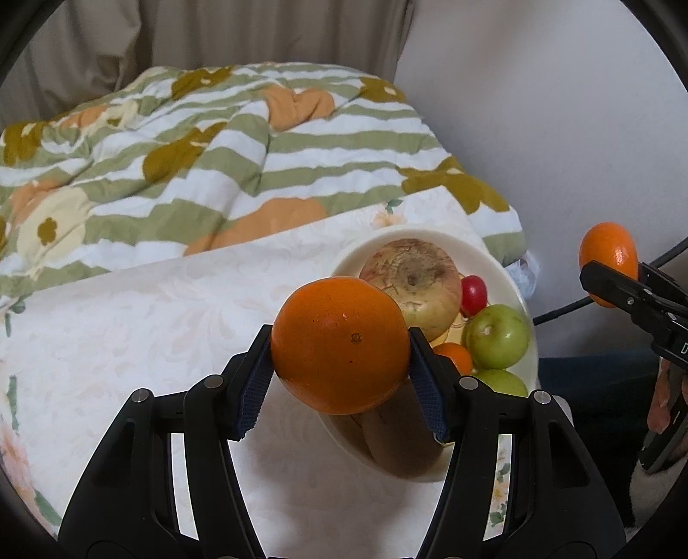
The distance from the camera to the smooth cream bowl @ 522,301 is 20 cm.
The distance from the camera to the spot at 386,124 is 65 cm.
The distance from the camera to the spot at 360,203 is 45 cm.
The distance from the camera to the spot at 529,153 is 54 cm.
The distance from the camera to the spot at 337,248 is 24 cm.
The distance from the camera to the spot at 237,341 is 18 cm.
